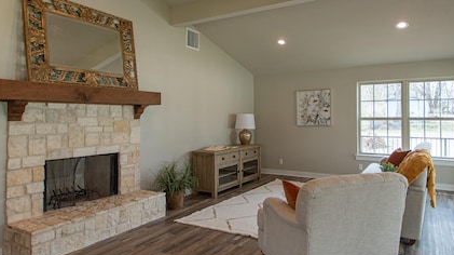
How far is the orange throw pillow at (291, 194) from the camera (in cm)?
240.8
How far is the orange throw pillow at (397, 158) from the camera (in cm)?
393.2
